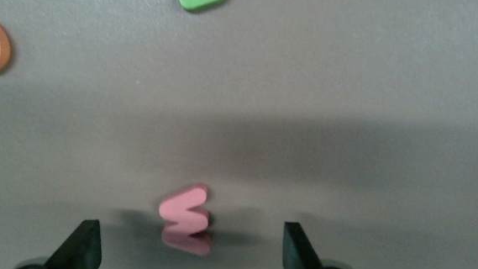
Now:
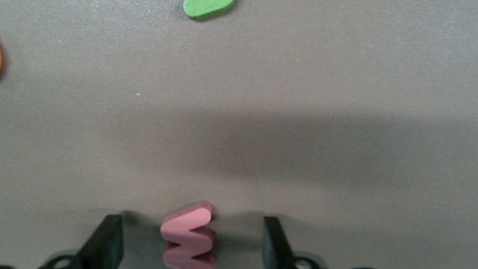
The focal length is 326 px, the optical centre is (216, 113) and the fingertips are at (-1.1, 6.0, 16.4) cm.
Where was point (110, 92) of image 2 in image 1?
[111, 80]
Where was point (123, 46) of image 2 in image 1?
[124, 37]
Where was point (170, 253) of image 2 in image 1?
[167, 231]
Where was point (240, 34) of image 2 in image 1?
[233, 24]
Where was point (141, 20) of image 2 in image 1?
[140, 13]
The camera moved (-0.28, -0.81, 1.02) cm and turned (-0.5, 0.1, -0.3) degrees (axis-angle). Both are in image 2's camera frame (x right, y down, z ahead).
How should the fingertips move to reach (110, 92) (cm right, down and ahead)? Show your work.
Same point in image 1: (111, 80)
Lens distortion: small
Without the rotation = (111, 80) rotated by (0.5, -0.1, 0.3) degrees = (110, 77)
Parallax in y = 77 - 92 = -15 px
Pixels from centre = 77 - 113 = -36 px
Depth = (focal length * move down - pixels from centre * move ahead) / parallax = (326 * (-0.81) - (-36) * 1.02) / (-15) = (-264.06 - (-36.72)) / (-15) = -227.34 / (-15) = 15.2 cm
Right of the camera = (x - centre x) * depth / focal length = (110 - 216) * 15.2 / 326 = -4.9 cm
Down from the camera = (y - centre y) * depth / focal length = (92 - 113) * 15.2 / 326 = -1.0 cm
From the fingertips = (right, down, depth) - fingertips = (-4.9, -1.0, 15.2) - (-1.1, 6.0, 16.4) = (-3.8, -7.0, -1.2) cm
Is that point where the fingertips would close? no
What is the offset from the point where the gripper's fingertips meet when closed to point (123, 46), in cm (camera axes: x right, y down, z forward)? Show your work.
Same point in image 1: (124, 37)
Lens distortion: small
Without the rotation = (124, 37) rotated by (0.5, -0.1, 0.3) degrees = (124, 33)
Parallax in y = 33 - 46 = -13 px
Pixels from centre = 33 - 113 = -80 px
Depth = (focal length * move down - pixels from centre * move ahead) / parallax = (326 * (-0.81) - (-80) * 1.02) / (-13) = (-264.06 - (-81.6)) / (-13) = -182.46 / (-13) = 14.0 cm
Right of the camera = (x - centre x) * depth / focal length = (123 - 216) * 14.0 / 326 = -4.0 cm
Down from the camera = (y - centre y) * depth / focal length = (46 - 113) * 14.0 / 326 = -2.9 cm
From the fingertips = (right, down, depth) - fingertips = (-4.0, -2.9, 14.0) - (-1.1, 6.0, 16.4) = (-2.9, -8.9, -2.4) cm
Is that point where the fingertips would close? no
